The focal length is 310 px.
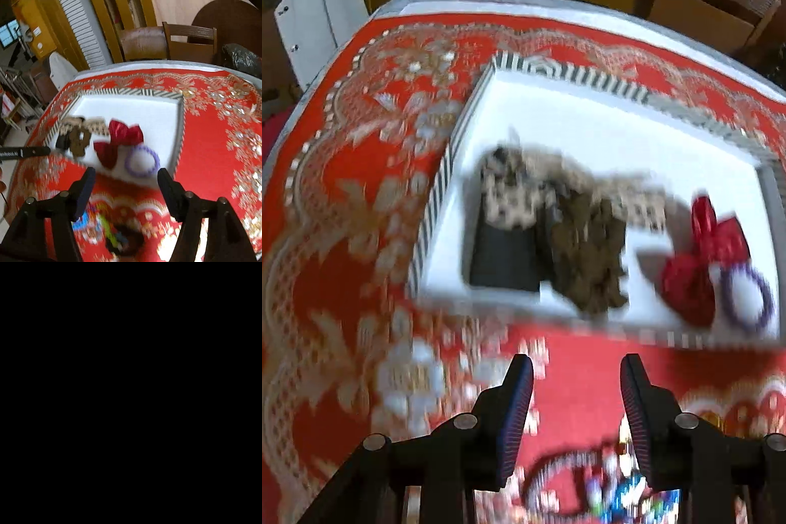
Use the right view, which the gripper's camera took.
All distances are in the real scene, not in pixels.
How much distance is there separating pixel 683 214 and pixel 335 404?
1.019 ft

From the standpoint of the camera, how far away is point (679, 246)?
232 millimetres

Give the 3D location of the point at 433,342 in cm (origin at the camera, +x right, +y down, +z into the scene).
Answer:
(-5.9, 5.0, 18.8)

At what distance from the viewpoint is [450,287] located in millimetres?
199

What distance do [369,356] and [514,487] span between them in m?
0.125

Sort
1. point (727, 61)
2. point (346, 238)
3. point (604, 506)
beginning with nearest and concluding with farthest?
point (604, 506) → point (346, 238) → point (727, 61)

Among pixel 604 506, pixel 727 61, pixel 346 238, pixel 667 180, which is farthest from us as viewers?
pixel 727 61

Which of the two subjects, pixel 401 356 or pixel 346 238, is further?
pixel 346 238

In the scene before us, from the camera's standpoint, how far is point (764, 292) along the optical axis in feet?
0.742

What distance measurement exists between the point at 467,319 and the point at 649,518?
18.8cm

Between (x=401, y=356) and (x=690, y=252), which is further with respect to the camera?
(x=690, y=252)

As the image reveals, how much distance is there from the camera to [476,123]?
244 mm

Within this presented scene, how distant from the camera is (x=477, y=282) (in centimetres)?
18.6

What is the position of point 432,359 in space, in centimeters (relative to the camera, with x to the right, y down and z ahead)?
(-5.9, 6.0, 18.4)

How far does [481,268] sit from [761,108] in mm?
519

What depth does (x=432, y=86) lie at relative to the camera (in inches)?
10.35

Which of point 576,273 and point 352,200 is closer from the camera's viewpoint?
point 576,273

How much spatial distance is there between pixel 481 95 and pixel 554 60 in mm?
133

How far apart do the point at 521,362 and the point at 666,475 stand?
0.217ft

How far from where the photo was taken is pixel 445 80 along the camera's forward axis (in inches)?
10.52

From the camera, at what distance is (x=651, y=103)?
0.848 feet

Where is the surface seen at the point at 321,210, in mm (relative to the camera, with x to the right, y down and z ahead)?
(-164, -43, 208)

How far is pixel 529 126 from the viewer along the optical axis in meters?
0.252
